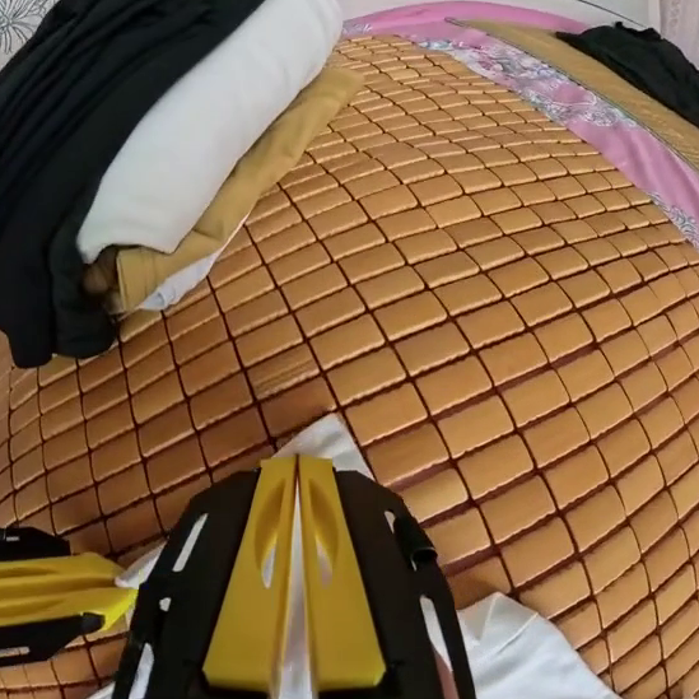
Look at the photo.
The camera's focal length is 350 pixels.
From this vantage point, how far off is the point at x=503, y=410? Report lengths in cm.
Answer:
19.9 cm.
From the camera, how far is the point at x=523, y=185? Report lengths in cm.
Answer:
30.2 cm.
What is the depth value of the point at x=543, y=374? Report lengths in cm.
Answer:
20.9 cm.
